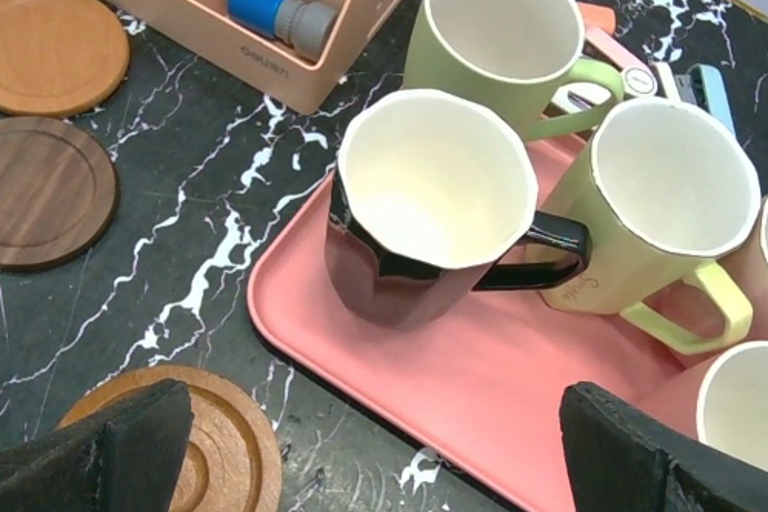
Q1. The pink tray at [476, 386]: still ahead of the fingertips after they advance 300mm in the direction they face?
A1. no

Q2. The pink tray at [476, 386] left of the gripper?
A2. no

